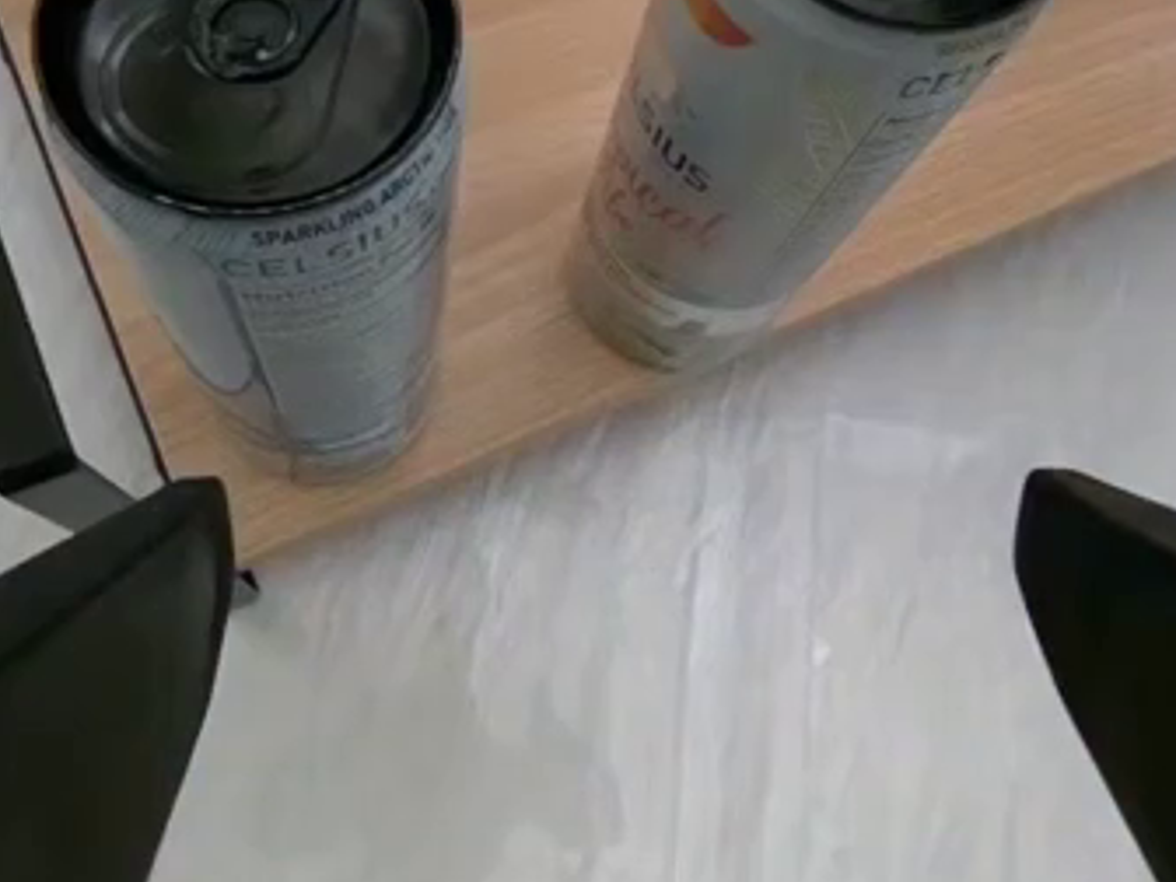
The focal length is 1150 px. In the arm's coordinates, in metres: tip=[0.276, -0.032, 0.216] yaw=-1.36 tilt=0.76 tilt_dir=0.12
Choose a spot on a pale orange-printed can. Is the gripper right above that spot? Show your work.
Pale orange-printed can: at (824, 43)
Spot straight below the gripper: (488, 741)
Gap right in the picture ≈ 0.036 m
Gap up in the picture ≈ 0.080 m
Picture right, in the arm's axes = (cos(yaw), sin(yaw)) = (cos(-1.36), sin(-1.36)) = (0.209, -0.978)
Picture up, in the arm's axes = (-sin(yaw), cos(yaw)) = (0.978, 0.209)
Move = gap right × picture right + gap up × picture up = 0.036 × (0.209, -0.978) + 0.080 × (0.978, 0.209) = (0.086, -0.018) m
New position = tip + move = (0.276, -0.032) + (0.086, -0.018) = (0.362, -0.050) m
Length of the move = √(0.086² + (-0.018)²) = 0.088 m
Lined up (within 0.02 m)? 0.088 ≥ 0.02, so no
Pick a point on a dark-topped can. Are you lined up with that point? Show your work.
Dark-topped can: at (253, 145)
Spot straight below the gripper: (488, 741)
Gap right in the picture ≈ -0.042 m
Gap up in the picture ≈ 0.056 m
Picture right, in the arm's axes = (cos(yaw), sin(yaw)) = (cos(-1.36), sin(-1.36)) = (0.209, -0.978)
Picture up, in the arm's axes = (-sin(yaw), cos(yaw)) = (0.978, 0.209)
Move = gap right × picture right + gap up × picture up = -0.042 × (0.209, -0.978) + 0.056 × (0.978, 0.209) = (0.046, 0.053) m
New position = tip + move = (0.276, -0.032) + (0.046, 0.053) = (0.322, 0.021) m
Length of the move = √(0.046² + 0.053²) = 0.070 m
Lined up (within 0.02 m)? 0.070 ≥ 0.02, so no
